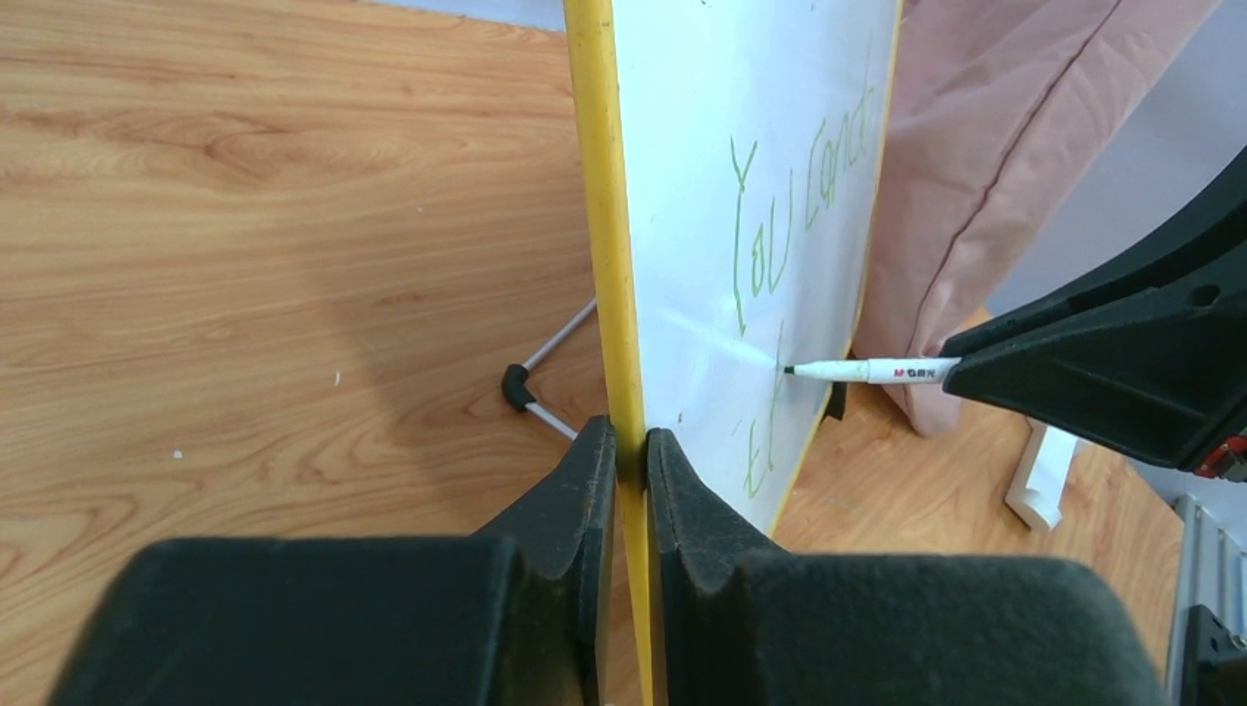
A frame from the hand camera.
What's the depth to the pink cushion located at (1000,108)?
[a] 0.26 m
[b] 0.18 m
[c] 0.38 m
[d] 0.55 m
[c]
